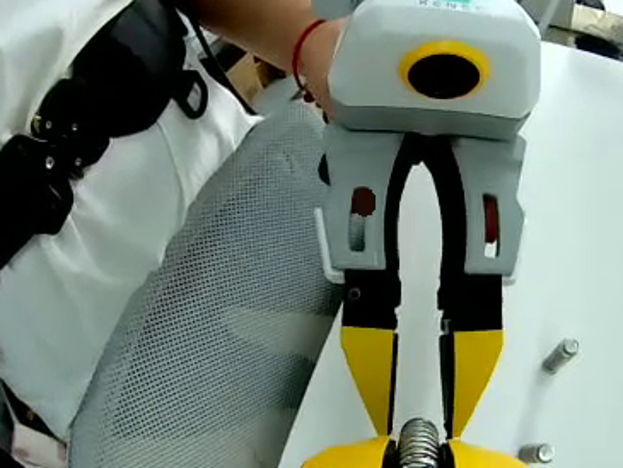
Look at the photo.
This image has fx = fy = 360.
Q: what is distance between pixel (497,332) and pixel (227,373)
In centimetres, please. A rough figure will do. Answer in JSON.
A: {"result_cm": 24}
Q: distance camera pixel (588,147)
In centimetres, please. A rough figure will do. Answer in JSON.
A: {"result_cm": 36}
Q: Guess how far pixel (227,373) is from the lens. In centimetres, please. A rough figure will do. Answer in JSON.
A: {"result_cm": 29}
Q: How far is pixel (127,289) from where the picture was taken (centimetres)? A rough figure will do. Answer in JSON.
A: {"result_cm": 22}
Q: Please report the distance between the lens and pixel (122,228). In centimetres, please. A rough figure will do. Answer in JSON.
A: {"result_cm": 19}
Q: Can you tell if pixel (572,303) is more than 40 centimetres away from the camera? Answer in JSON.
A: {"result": false}
